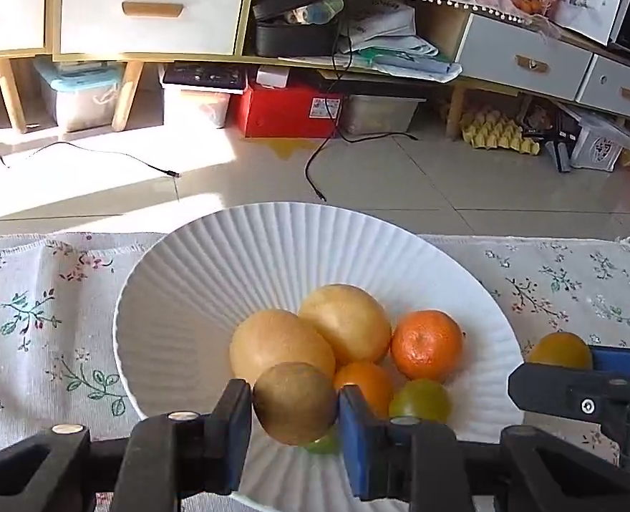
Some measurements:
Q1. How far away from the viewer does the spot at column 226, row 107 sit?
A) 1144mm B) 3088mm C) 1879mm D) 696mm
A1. A) 1144mm

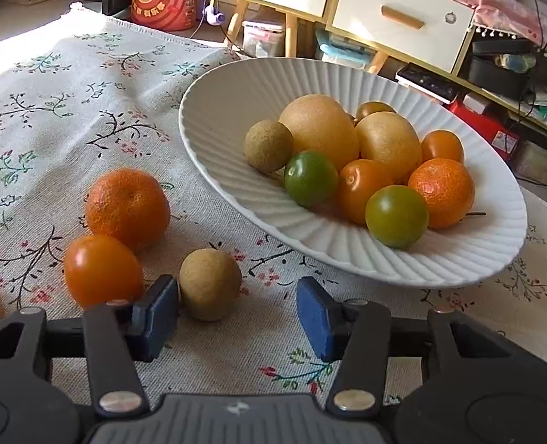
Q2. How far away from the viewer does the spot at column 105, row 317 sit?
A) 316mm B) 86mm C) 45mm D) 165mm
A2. B) 86mm

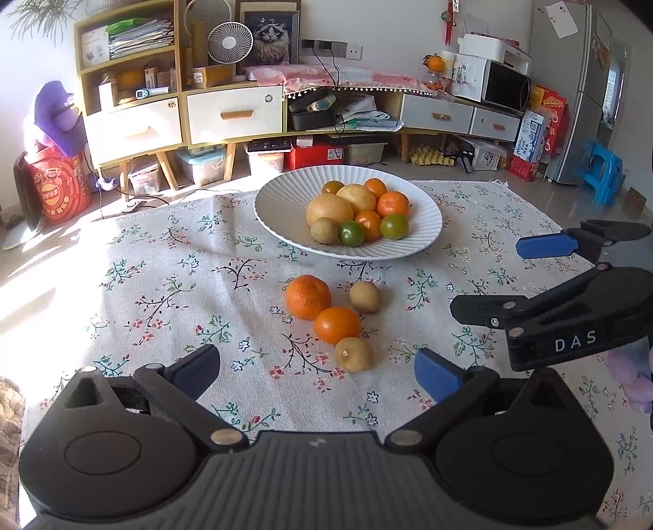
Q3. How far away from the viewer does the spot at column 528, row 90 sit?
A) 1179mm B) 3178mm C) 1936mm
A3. A) 1179mm

